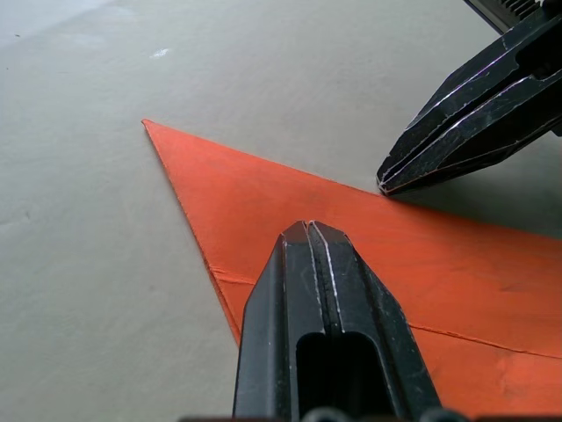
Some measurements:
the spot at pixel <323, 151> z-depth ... 5 in
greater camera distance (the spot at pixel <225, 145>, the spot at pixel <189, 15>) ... the spot at pixel <189, 15>
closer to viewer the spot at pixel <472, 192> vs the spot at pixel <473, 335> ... the spot at pixel <473, 335>
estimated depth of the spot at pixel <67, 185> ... 4 in
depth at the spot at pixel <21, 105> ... 4 in
